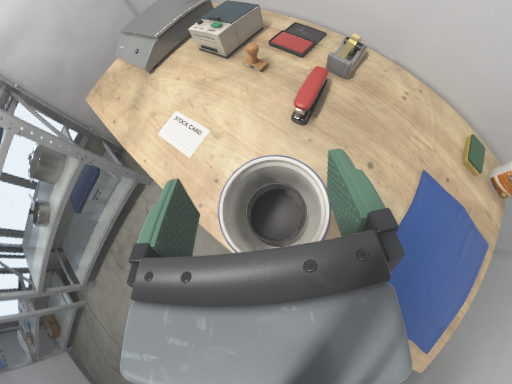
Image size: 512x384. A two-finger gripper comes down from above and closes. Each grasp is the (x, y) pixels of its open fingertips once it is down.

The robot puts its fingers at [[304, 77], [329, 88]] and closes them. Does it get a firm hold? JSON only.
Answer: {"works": true}

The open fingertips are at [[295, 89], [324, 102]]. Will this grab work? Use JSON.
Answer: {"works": true}

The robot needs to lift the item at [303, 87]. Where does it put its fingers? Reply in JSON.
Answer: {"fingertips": [[299, 87], [324, 96]]}

